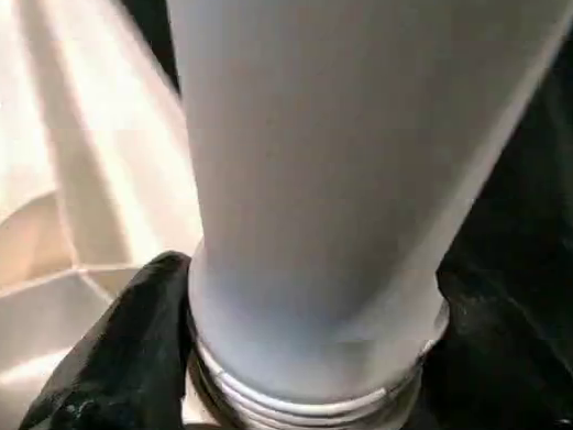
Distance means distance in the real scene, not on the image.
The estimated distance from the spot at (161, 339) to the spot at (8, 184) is 191 mm.
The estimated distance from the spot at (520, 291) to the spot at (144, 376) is 165 mm.
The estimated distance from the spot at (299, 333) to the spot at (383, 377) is 17 mm.
